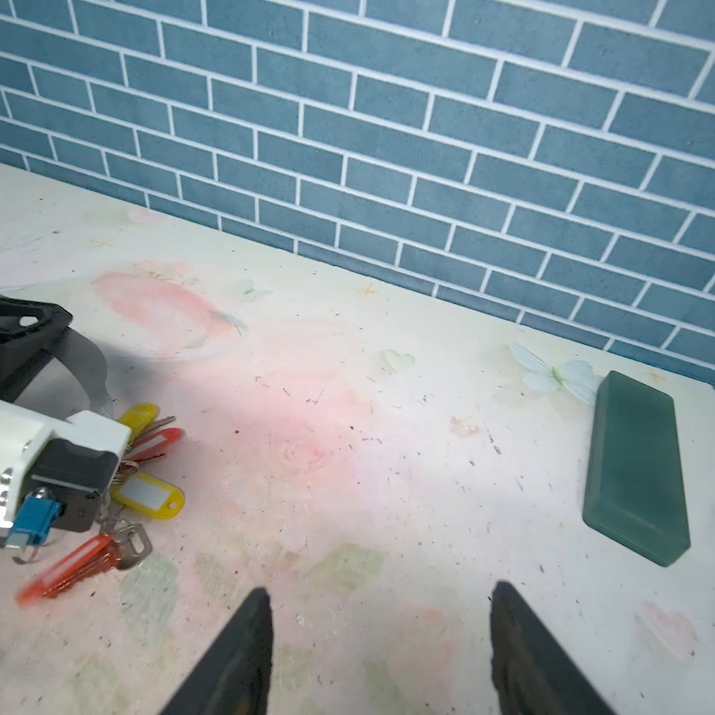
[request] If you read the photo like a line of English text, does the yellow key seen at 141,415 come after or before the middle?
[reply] Before.
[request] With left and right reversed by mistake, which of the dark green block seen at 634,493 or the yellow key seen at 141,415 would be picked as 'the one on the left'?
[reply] The dark green block.
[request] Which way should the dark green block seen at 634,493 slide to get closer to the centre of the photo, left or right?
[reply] Left.
